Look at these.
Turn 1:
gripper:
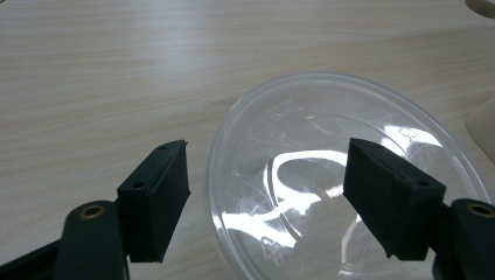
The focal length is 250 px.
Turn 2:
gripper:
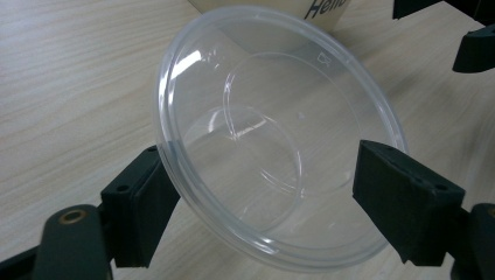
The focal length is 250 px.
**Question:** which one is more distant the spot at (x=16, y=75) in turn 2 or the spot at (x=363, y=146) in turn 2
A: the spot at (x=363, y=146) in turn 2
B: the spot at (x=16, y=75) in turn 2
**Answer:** B

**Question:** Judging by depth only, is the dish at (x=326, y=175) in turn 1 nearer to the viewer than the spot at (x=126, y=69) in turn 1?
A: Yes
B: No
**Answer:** A

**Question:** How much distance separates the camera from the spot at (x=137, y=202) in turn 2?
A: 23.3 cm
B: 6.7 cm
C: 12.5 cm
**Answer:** B

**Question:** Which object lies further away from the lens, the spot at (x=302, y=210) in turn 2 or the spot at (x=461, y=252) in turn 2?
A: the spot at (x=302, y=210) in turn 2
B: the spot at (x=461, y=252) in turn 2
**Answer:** A

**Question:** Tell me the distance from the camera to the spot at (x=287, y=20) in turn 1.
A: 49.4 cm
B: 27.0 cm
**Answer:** B

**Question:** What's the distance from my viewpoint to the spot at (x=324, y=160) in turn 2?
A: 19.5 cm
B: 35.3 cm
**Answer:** A

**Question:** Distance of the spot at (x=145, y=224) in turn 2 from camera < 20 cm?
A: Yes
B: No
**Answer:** A

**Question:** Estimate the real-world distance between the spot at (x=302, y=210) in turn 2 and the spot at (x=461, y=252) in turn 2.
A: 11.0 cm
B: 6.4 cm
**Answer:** A

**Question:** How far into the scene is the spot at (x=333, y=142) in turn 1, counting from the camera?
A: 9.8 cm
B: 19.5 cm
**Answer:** B

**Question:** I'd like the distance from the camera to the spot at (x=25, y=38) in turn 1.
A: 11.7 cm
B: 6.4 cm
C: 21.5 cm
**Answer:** C

